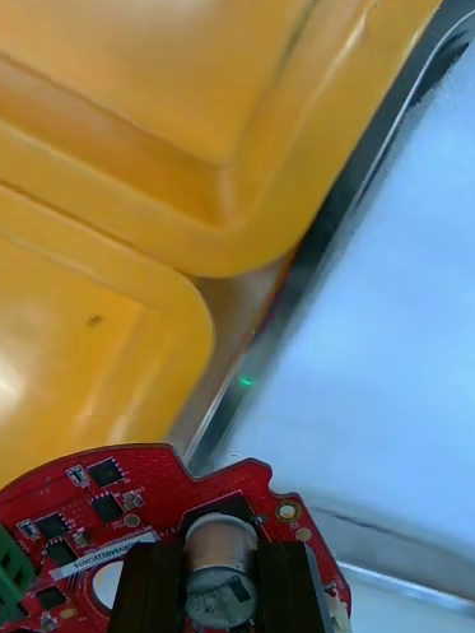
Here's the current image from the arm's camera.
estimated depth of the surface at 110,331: 22.5 centimeters
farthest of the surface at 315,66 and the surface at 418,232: The surface at 418,232
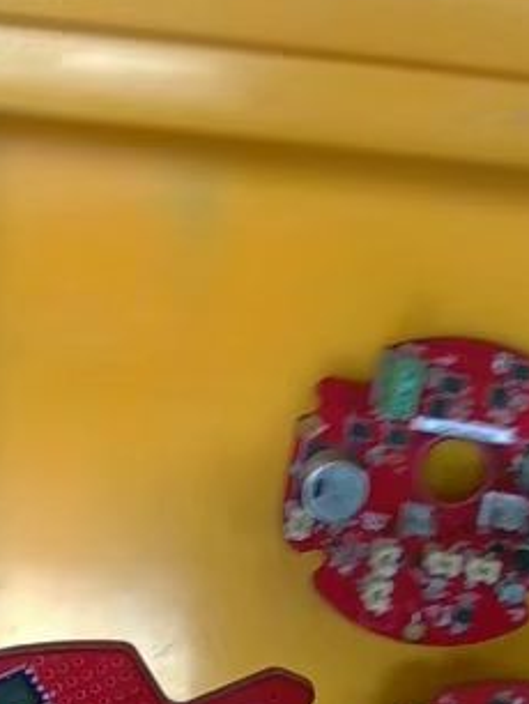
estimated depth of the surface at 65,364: 25.5 centimeters
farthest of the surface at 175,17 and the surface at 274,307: The surface at 274,307
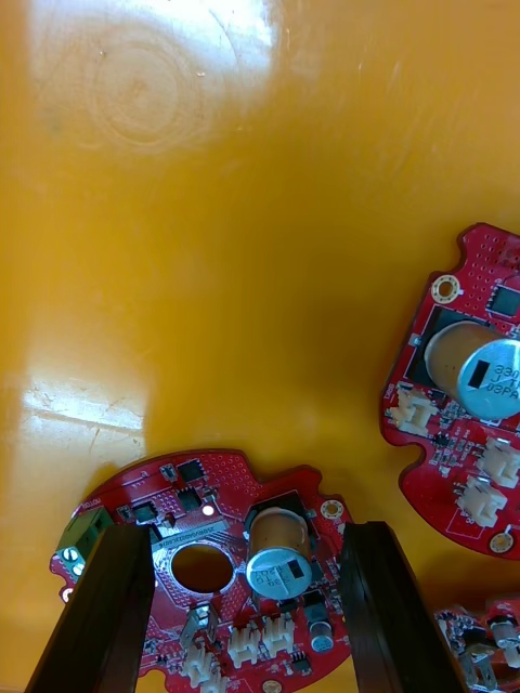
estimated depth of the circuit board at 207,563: 12.9 centimeters
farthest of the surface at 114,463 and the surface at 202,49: The surface at 114,463
